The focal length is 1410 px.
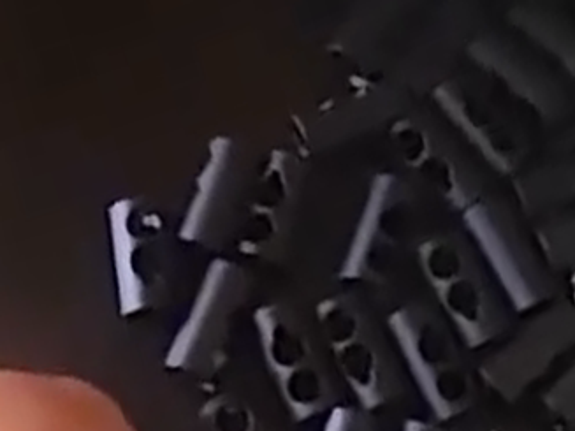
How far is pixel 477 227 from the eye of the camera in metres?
0.214

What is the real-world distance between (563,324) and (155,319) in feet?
0.200

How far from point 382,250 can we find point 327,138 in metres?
0.020

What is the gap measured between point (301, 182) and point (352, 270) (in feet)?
0.053

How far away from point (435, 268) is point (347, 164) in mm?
21

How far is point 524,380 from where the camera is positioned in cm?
20.7

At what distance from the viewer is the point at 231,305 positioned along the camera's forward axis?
21.0cm

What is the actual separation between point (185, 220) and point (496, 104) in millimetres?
52

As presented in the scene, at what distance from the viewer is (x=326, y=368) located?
0.207m

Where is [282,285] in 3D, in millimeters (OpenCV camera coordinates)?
(-1, 11, 211)

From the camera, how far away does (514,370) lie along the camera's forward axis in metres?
0.208

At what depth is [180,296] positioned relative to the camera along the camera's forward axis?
8.31 inches

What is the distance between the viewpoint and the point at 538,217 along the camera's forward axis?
0.216 metres

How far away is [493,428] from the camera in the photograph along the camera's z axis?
0.670ft

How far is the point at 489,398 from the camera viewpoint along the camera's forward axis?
0.676 feet

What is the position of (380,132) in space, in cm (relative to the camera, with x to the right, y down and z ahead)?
(1.4, -1.3, 21.9)

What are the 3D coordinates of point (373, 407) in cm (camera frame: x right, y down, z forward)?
(1.3, 2.8, 20.5)
